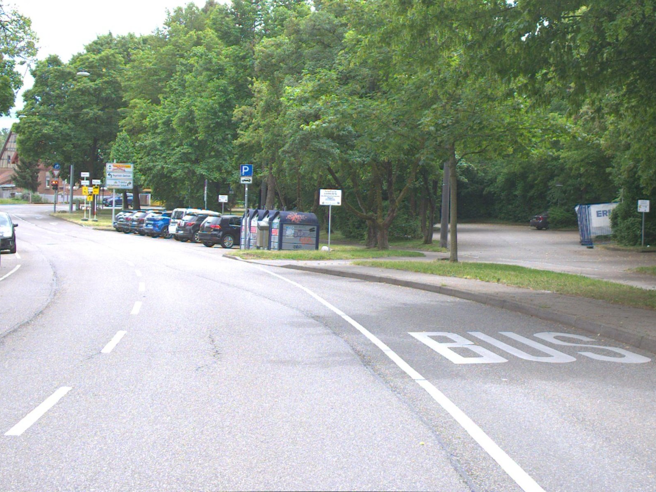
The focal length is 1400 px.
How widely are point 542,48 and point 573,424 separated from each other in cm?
1510

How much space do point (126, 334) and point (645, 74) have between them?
10477 millimetres

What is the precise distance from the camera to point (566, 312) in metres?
21.1

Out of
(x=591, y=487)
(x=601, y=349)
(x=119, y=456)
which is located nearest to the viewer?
(x=591, y=487)

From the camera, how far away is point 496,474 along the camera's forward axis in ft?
28.0

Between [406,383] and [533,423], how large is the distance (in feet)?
8.64

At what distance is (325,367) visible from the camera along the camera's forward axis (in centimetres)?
1463

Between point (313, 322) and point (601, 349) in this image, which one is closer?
point (601, 349)

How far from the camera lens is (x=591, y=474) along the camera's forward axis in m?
8.65

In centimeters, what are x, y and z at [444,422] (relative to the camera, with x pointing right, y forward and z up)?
(88, 1068, -133)

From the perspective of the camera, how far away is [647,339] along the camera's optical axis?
16.9m

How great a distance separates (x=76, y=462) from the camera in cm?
884

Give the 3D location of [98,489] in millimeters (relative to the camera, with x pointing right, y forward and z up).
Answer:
(-1317, 8047, -1385)

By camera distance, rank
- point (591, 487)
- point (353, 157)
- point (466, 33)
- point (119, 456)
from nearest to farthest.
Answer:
point (591, 487)
point (119, 456)
point (466, 33)
point (353, 157)

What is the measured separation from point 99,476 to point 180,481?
1.81ft

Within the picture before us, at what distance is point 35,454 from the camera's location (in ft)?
29.8

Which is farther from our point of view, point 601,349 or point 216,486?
point 601,349

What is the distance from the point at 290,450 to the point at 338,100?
28.9m

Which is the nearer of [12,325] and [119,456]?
[119,456]

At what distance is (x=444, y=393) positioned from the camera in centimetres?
1251

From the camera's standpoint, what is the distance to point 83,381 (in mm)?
13404

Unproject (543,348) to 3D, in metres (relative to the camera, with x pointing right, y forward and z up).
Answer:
(2.56, 16.80, -1.21)

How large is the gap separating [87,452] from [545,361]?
23.5 ft
